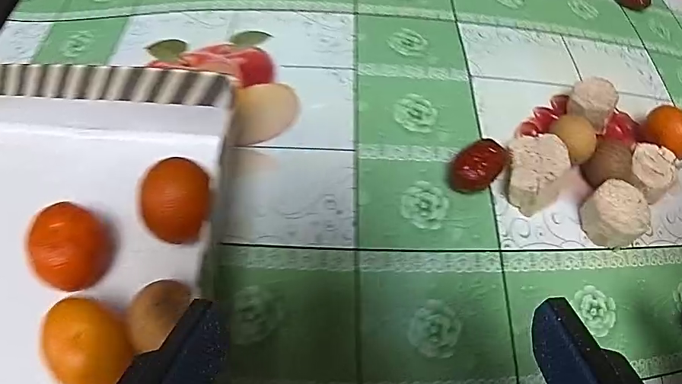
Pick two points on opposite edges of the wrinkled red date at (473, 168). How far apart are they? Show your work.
Real size ≈ 2.7 cm
Edge pixels: (455, 189), (497, 143)
Size in the image = √((497 − 455)² + (189 − 143)²) = 62 px
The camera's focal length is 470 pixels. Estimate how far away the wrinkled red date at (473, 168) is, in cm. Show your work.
Distance = focal length × real size ÷ size in the image = 470 × 2.7 ÷ 62 = 20.5 cm
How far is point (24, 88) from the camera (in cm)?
16.5
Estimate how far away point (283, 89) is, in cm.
21.9
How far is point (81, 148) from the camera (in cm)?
18.0
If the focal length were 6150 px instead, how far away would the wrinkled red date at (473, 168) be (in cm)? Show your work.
Distance = focal length × real size ÷ size in the image = 6150 × 2.7 ÷ 62 = 267.8 cm
